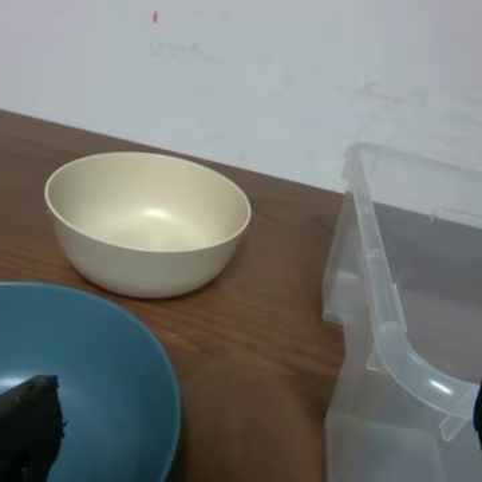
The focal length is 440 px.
Which way, right or left, is the wrong direction to pan the camera to centre the cream bowl at pixel (151, 214)?

right

To approach the cream bowl at pixel (151, 214), should a gripper at the image's centre head left or right in the picture?

left

